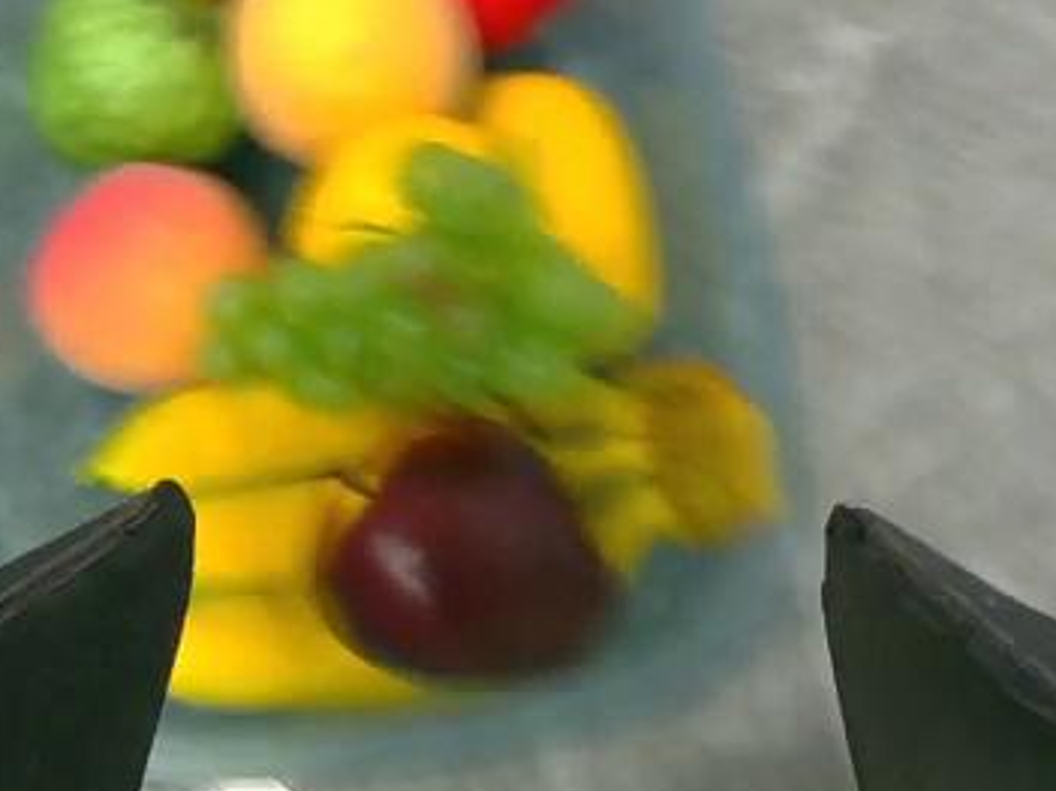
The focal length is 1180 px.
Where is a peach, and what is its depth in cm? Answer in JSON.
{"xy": [139, 275], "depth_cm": 35.3}
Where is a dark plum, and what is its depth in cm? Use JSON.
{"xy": [470, 554], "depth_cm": 30.9}
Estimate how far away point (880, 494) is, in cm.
44.3
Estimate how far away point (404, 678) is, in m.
0.321
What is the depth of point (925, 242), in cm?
47.8
